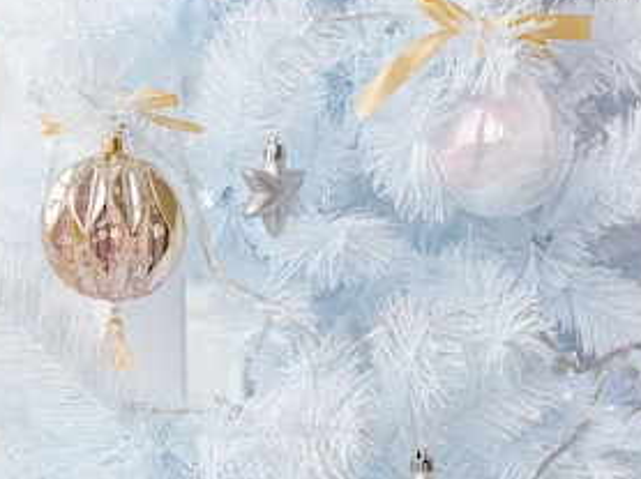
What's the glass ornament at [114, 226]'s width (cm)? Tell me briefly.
It's about 7.4 cm across.
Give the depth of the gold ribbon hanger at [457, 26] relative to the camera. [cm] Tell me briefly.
That's 103.6 cm.
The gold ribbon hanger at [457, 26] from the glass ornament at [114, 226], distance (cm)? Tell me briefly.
21.1 cm
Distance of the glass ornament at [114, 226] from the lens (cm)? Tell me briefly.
The depth is 100.6 cm.
